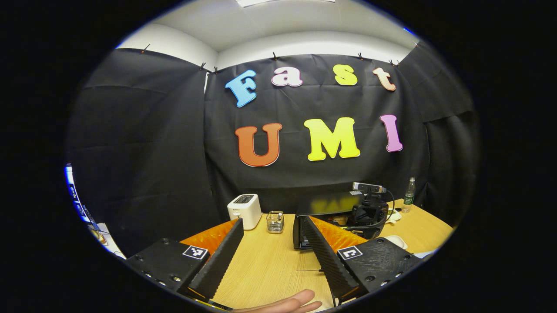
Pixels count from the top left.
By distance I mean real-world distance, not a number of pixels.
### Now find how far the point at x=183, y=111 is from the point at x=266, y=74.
That's roughly 66.8 centimeters.

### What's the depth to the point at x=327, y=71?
Its depth is about 80.9 centimeters.

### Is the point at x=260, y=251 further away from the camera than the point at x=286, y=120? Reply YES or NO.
NO

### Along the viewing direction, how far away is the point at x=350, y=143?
Somewhere near 75.1 centimeters.

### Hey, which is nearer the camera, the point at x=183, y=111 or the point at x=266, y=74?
The point at x=183, y=111 is closer to the camera.

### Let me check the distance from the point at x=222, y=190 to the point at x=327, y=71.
Looks like 125.2 centimeters.

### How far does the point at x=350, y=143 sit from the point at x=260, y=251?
Approximately 78.7 centimeters.

